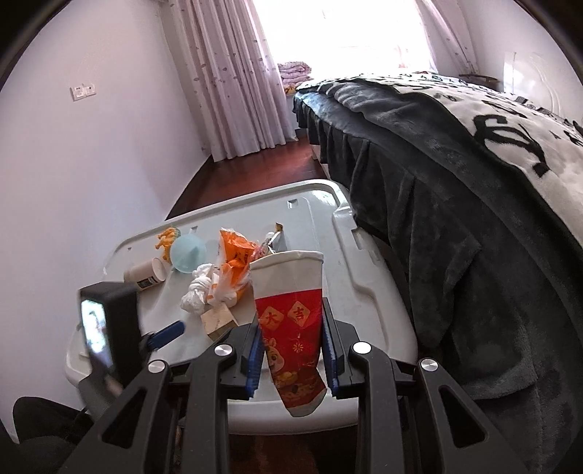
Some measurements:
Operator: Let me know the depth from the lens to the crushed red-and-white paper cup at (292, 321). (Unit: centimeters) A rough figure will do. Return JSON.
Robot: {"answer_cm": 10}
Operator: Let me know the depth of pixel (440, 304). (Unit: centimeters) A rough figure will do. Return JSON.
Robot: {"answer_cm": 18}
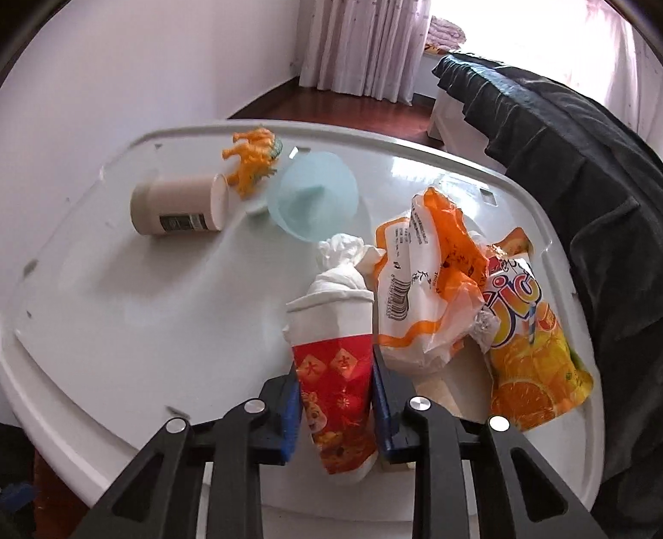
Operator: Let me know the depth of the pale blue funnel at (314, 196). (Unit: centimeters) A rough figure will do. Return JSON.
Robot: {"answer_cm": 17}
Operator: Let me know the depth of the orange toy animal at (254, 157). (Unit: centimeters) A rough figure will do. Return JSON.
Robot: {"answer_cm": 22}
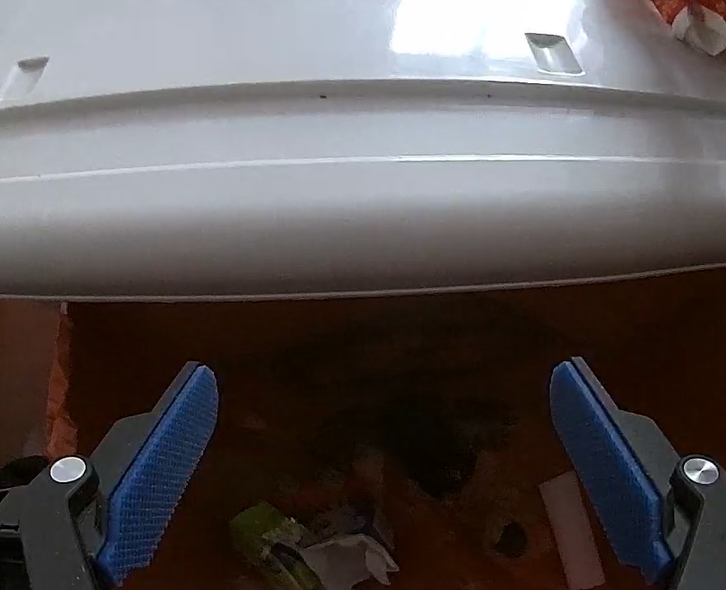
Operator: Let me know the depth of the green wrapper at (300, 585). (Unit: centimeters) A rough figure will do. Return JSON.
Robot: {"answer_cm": 35}
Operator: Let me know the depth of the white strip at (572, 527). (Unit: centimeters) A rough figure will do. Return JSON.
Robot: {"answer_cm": 40}
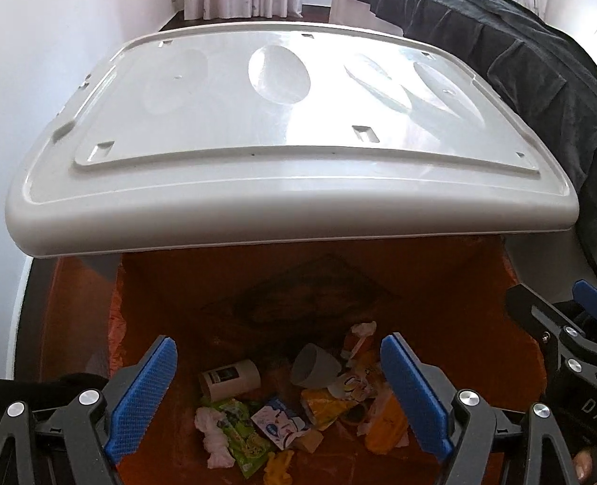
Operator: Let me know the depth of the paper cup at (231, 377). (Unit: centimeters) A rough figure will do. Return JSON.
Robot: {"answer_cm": 36}
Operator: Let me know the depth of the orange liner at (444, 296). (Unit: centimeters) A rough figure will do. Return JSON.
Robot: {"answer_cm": 33}
